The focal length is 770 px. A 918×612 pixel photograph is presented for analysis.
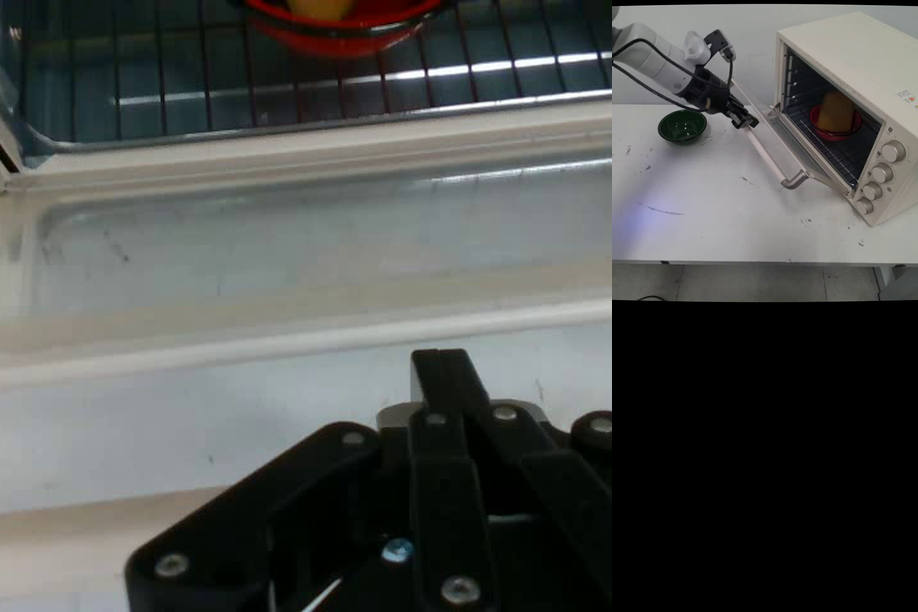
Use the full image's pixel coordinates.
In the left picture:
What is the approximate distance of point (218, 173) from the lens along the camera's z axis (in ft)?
1.323

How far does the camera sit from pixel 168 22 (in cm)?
43.0

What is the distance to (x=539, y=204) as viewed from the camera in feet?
1.319

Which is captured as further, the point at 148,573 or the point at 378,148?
the point at 378,148

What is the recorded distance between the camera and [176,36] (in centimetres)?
43.0

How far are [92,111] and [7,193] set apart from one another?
0.062m

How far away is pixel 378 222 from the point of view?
401 millimetres

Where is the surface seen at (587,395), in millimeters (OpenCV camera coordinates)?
(136, 44, 374)

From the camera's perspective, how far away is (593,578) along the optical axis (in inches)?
3.73

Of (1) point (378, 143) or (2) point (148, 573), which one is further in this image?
(1) point (378, 143)

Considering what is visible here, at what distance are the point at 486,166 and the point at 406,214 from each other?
2.06 inches

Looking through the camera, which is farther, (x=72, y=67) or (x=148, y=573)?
(x=72, y=67)

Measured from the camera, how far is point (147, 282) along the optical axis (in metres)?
0.393

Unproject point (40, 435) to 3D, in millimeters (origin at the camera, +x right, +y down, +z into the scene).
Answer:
(-126, 62, 372)

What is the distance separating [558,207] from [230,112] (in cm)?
18.1

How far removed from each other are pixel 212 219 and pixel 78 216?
0.226ft

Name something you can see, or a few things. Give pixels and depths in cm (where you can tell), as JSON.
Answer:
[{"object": "wire rack", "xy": [166, 77]}, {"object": "red bowl", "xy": [337, 26], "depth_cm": 38.2}]

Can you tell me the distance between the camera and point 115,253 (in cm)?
39.9
